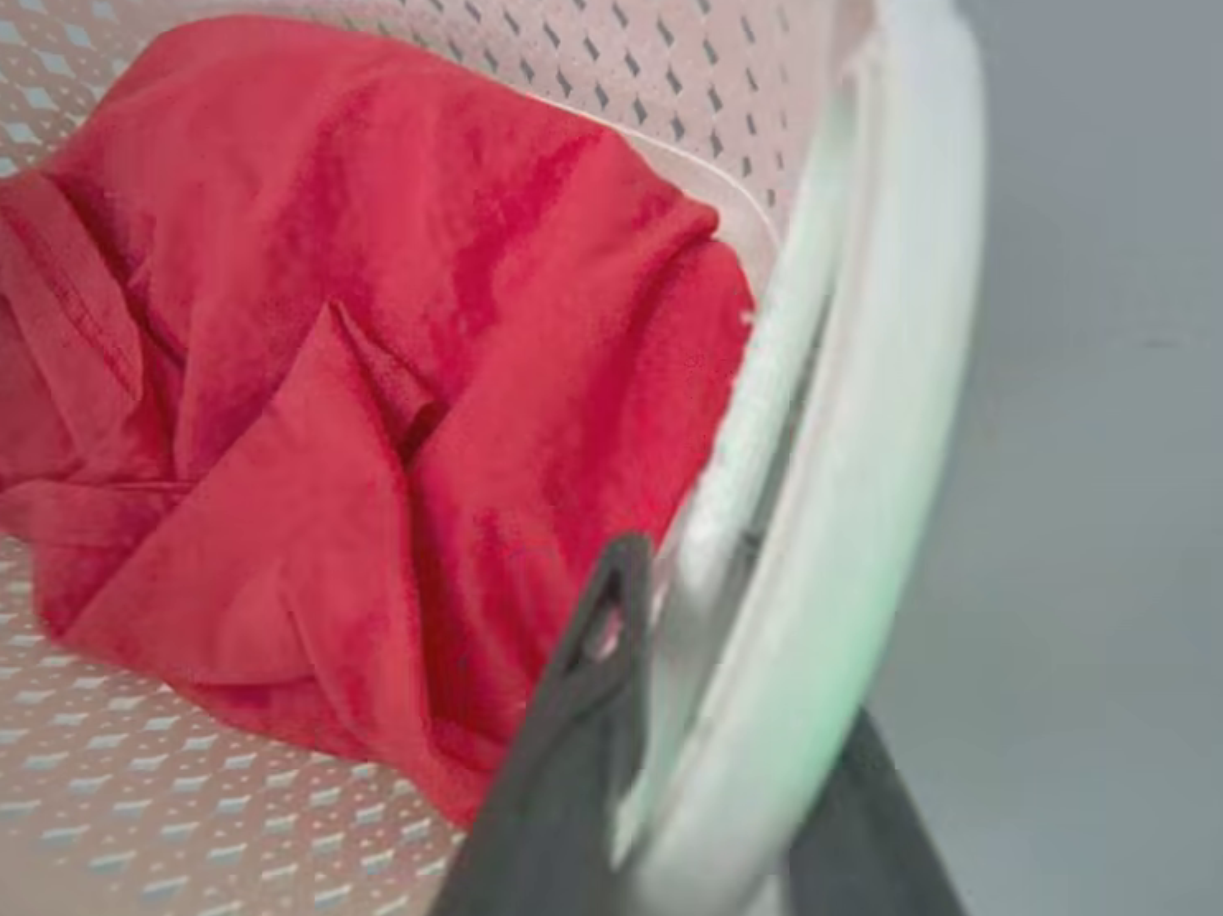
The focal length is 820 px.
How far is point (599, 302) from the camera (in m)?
0.207
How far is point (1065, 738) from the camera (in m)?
0.225
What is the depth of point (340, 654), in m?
0.189
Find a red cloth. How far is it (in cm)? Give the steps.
Position in the image: (343, 302)
Edges: (160, 677), (453, 64)
Apparent size = sqrt((453 - 160)**2 + (677 - 64)**2) = 679 px
Real size ~ 17.8 cm
Depth = focal length * real size / apparent size = 820 * 17.8 / 679 = 21.5 cm
